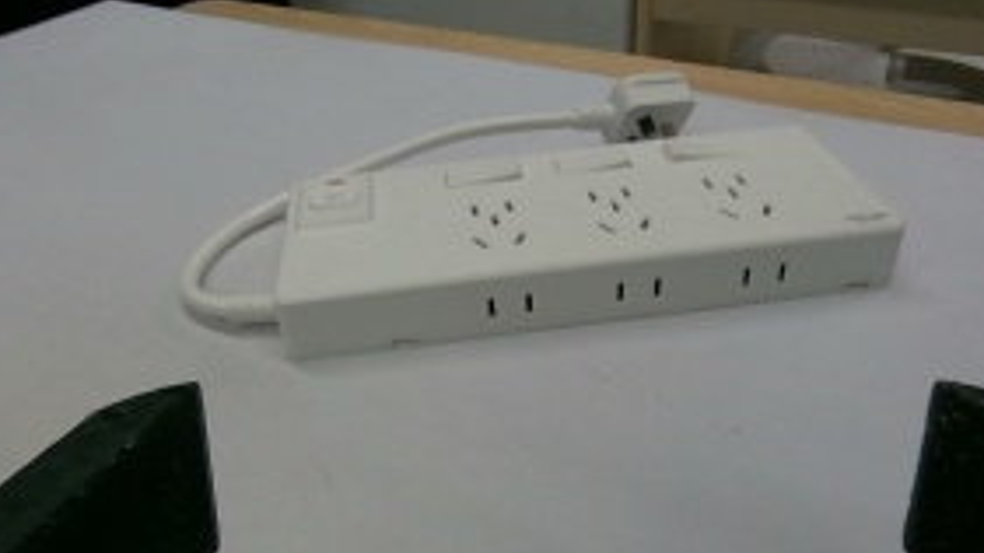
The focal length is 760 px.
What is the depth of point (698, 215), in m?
0.267
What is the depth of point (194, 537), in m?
0.087
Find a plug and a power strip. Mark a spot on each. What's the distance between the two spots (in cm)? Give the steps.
Plug: at (653, 103), depth ≈ 33.1 cm
Power strip: at (481, 246), depth ≈ 26.0 cm
Difference in the image plane ≈ 10.4 cm
Depth difference = 33.1 − 26.0 = 7.1 cm
Total distance = √(difference in the image plane² + depth difference²) = √(10.4² + 7.1²) = 12.6 cm
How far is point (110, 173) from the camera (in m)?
0.382
